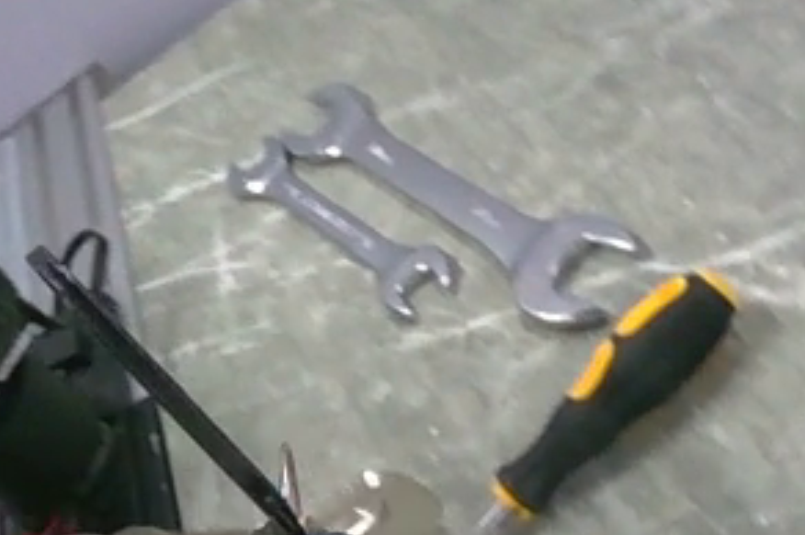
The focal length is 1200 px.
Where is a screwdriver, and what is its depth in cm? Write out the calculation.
Pixel: (660, 346)
Endpoints: (472, 532), (724, 280)
Size in pixels = sqrt((724 - 472)^2 + (532 - 280)^2) = 356 px
Physical size ≈ 12.1 cm
Distance from the camera = focal length * physical size / size in pixels = 1200 * 12.1 / 356 = 40.8 cm
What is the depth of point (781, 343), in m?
0.395
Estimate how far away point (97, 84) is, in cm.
72.6
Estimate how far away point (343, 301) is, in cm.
51.9
